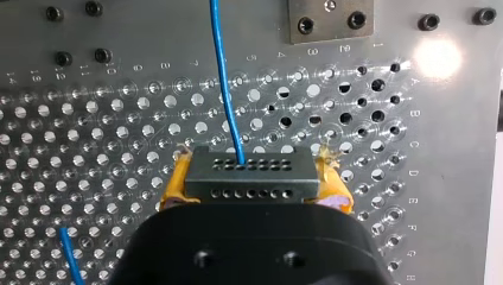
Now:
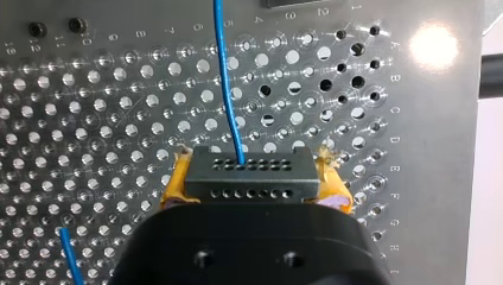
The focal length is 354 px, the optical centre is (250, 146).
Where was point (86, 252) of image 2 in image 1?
[102, 274]
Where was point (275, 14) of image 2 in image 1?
[298, 50]
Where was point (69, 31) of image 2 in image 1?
[94, 61]
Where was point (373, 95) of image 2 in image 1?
[392, 129]
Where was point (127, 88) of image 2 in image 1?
[150, 117]
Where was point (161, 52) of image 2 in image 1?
[185, 83]
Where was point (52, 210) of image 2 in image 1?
[71, 233]
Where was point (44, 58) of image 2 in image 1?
[69, 86]
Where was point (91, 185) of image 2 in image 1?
[110, 210]
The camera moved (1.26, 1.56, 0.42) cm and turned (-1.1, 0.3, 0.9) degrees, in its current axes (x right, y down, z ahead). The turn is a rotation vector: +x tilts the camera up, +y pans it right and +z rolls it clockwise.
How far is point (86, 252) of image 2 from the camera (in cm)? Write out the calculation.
In image 1: (102, 274)
Lens distortion: small
Without the rotation = (102, 274) rotated by (1.1, -0.3, -0.9) degrees = (103, 269)
Disparity in x = 103 - 86 = 17 px
Pixels from centre = 103 - 250 = -147 px
Depth = (focal length * move right - pixels from centre * move ahead) / disparity = (354 * 1.26 - (-147) * 0.42) / 17 = (446.04 - (-61.74)) / 17 = 507.78 / 17 = 29.9 cm
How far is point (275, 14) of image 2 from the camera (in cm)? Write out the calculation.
In image 1: (298, 50)
Lens distortion: small
Without the rotation = (298, 50) rotated by (1.1, -0.3, -0.9) degrees = (295, 42)
Disparity in y = 42 - 14 = 28 px
Pixels from centre = 42 - 146 = -104 px
Depth = (focal length * move down - pixels from centre * move ahead) / disparity = (354 * 1.56 - (-104) * 0.42) / 28 = (552.24 - (-43.68)) / 28 = 595.92 / 28 = 21.3 cm
